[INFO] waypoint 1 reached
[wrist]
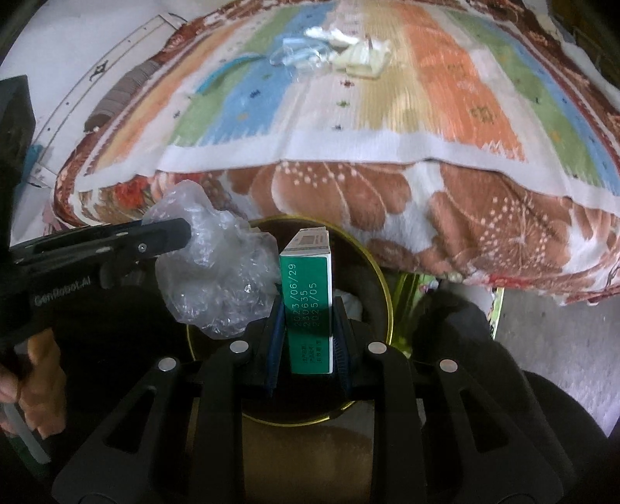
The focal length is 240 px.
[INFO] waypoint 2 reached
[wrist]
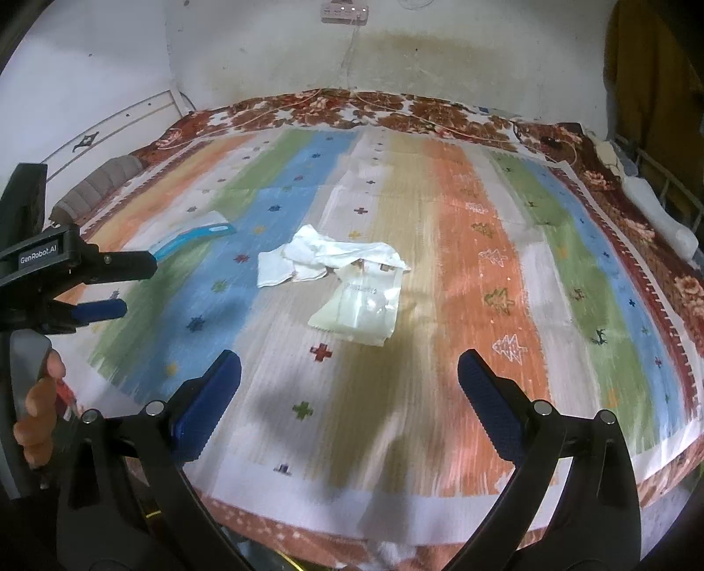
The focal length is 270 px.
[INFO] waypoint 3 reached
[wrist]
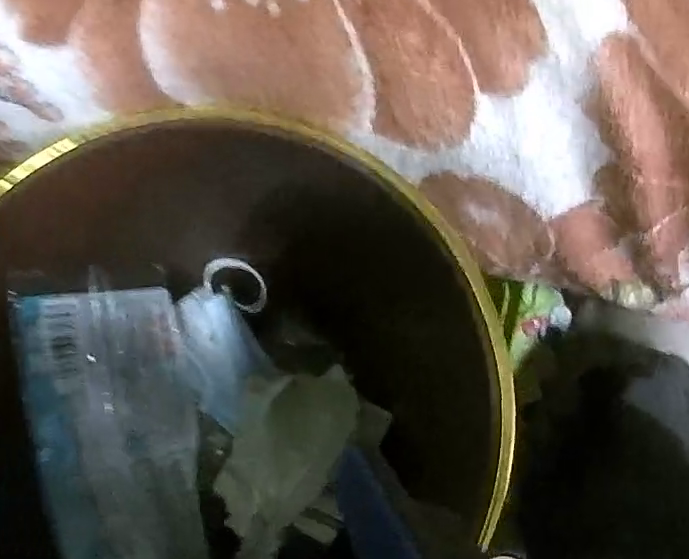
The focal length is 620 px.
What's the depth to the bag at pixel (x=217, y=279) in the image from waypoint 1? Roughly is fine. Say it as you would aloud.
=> Seventeen centimetres
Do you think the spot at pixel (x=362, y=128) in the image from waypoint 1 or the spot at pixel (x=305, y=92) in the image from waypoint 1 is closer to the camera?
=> The spot at pixel (x=362, y=128) in the image from waypoint 1
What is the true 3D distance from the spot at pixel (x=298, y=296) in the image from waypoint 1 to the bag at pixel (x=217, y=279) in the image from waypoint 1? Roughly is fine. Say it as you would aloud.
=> Eight centimetres
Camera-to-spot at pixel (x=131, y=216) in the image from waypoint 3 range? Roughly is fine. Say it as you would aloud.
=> Twenty-nine centimetres
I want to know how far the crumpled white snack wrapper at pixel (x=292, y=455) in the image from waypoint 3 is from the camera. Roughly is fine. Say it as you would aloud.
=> Thirty-two centimetres
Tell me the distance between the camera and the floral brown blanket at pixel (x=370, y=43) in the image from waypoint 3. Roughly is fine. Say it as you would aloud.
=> Twenty centimetres
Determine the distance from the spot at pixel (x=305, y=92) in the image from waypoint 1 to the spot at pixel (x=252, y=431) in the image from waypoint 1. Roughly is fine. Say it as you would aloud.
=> Forty-six centimetres
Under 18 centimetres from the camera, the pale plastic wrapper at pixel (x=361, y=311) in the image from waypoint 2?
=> No
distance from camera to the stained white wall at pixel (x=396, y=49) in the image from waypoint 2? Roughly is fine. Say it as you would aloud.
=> Seventy-six centimetres
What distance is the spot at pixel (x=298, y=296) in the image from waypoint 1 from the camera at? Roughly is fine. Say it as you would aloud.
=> Eleven centimetres
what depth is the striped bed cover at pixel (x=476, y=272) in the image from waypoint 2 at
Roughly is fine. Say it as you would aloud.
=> Thirty-one centimetres
